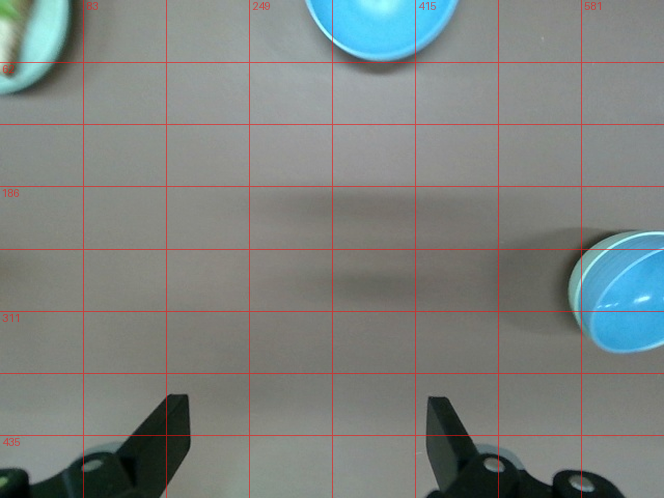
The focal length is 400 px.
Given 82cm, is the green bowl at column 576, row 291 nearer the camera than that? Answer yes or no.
Yes.
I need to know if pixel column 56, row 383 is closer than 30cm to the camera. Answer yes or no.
No.
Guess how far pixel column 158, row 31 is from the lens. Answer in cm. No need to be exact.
40
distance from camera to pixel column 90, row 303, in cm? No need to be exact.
50
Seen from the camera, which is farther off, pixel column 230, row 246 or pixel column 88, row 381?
pixel column 88, row 381
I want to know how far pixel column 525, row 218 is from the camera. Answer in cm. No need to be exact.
44
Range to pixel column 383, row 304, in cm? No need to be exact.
48
